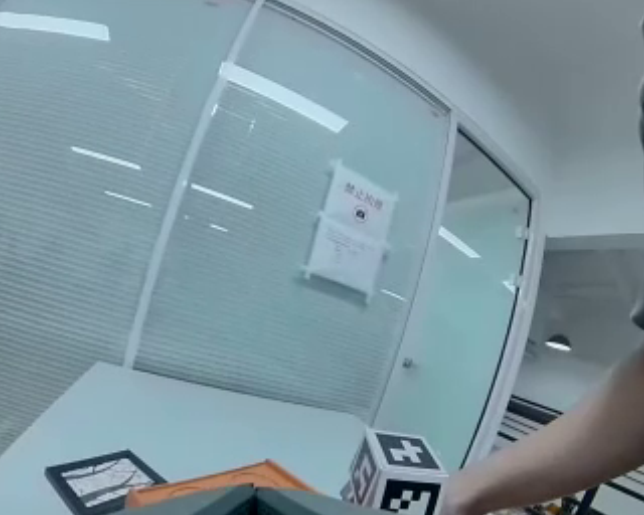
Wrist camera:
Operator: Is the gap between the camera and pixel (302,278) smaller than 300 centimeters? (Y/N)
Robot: Y
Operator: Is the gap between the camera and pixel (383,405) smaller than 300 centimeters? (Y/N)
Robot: Y
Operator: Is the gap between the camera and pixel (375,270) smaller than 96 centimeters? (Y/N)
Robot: N
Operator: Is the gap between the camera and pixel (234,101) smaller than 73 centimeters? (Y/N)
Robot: N
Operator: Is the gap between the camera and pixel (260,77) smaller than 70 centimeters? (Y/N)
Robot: N
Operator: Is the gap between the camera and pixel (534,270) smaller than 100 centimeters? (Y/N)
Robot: N
